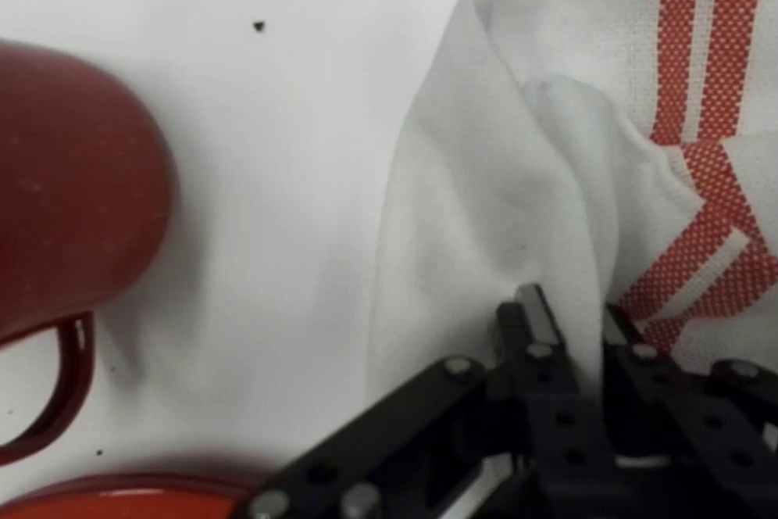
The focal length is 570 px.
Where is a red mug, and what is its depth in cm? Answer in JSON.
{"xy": [59, 158], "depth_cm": 13.4}
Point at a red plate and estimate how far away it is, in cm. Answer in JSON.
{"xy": [118, 510], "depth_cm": 17.4}
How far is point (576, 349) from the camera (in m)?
0.142
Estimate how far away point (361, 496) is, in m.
0.086
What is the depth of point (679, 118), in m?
0.163
